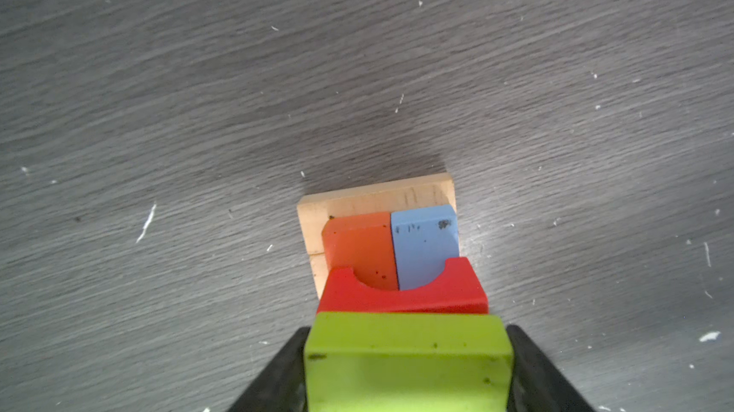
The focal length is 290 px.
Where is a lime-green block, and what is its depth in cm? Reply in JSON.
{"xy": [399, 372], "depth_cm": 8.1}
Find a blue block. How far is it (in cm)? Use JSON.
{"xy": [425, 228], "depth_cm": 12.4}
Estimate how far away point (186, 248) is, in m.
0.150
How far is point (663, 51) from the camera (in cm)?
14.1
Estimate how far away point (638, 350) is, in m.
0.182
